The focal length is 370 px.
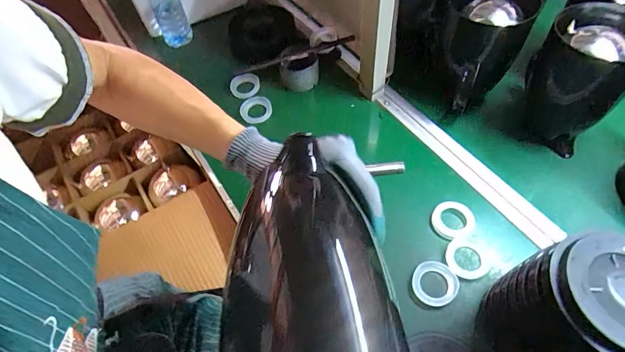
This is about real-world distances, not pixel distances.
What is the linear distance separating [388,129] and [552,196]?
0.965 feet

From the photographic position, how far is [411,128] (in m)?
0.670

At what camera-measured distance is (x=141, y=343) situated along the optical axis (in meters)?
0.376

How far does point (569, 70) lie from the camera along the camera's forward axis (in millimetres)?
522

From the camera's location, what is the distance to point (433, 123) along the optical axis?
25.62 inches

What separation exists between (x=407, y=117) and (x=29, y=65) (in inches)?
21.81

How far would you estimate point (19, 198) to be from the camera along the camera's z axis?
0.702 feet

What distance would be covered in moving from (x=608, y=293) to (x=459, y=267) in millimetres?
192

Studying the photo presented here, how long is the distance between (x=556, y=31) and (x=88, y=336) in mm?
635

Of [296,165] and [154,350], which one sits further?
[154,350]

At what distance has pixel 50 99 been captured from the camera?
29.6 cm

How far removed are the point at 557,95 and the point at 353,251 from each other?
1.544 feet

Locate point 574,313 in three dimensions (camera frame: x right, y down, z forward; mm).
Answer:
(236, 124, 334)

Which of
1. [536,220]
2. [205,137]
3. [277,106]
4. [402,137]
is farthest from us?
[277,106]

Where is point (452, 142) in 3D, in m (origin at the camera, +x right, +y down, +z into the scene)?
(0.238, -0.057, 0.631)

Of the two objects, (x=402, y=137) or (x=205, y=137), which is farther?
(x=402, y=137)

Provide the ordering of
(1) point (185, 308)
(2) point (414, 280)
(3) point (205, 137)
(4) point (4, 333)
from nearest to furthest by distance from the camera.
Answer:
(4) point (4, 333)
(3) point (205, 137)
(1) point (185, 308)
(2) point (414, 280)

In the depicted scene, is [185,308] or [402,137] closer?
[185,308]

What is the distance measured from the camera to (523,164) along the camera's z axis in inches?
24.92

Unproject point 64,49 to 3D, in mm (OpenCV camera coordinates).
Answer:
(-200, -102, 299)

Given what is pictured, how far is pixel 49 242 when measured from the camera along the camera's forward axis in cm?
23.5

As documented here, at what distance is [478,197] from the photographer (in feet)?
1.873

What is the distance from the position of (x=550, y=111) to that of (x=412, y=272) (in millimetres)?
336
